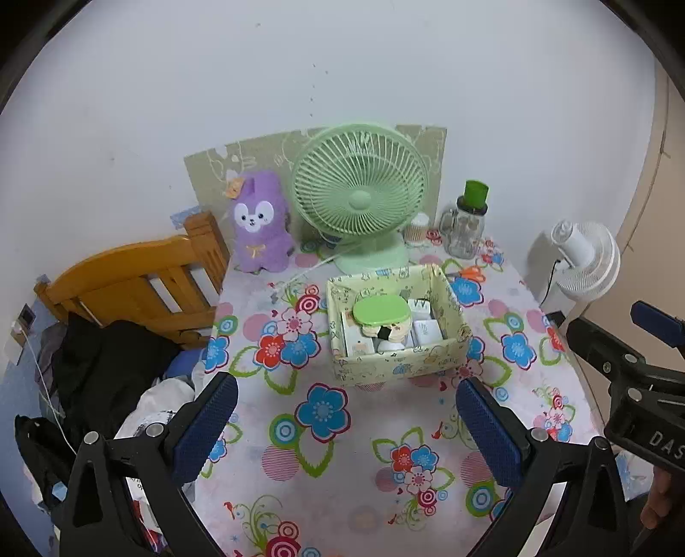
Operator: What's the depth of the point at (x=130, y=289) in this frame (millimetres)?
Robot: Around 629 mm
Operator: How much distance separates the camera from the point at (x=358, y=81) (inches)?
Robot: Around 15.3 in
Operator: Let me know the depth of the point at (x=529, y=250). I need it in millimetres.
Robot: Around 796 mm
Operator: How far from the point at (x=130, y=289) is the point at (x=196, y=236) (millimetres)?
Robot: Around 357 mm
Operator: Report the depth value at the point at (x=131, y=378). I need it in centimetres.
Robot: Around 56.8 cm
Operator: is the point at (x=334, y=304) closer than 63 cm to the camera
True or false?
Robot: True
